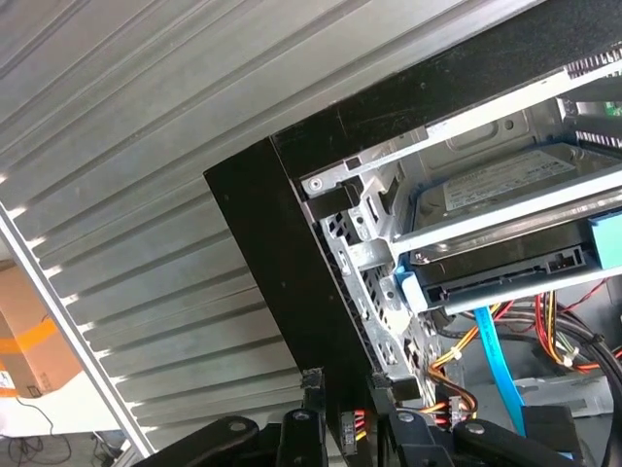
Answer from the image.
Quick check: how far is the disk @ (505,268) from the spot at (177,83)?
=> About 12.1 in.
Work out how far the disk @ (505,268) is from the camera's viewpoint.
=> About 6.2 in.
Depth-wise, the spot at (155,377) or the spot at (60,379): which comes first?
=> The spot at (155,377).
Say the depth of the spot at (49,352).
=> About 53.2 in.
Looking at this photo, what's the depth of the spot at (177,83)?
=> About 13.3 in.
Report the point-to-point distance between the spot at (155,377) and the spot at (49,352).
=> About 46.2 in.
How far back from the lens is the spot at (493,310)?
=> About 9.9 in.
Depth to the spot at (200,366), please.
=> About 17.4 in.
